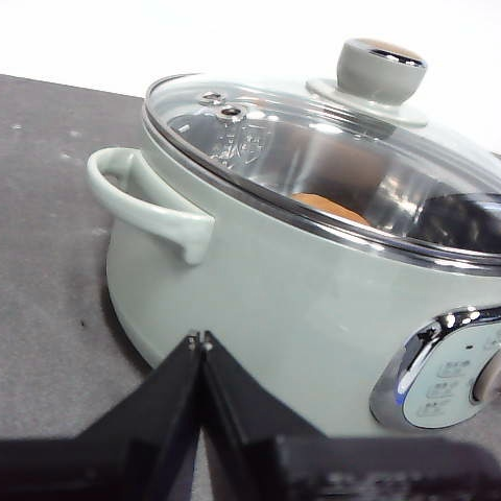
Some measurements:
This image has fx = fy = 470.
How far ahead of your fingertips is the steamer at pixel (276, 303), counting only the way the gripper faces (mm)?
66 mm.
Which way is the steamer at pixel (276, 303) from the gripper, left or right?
Right, judging by the image.
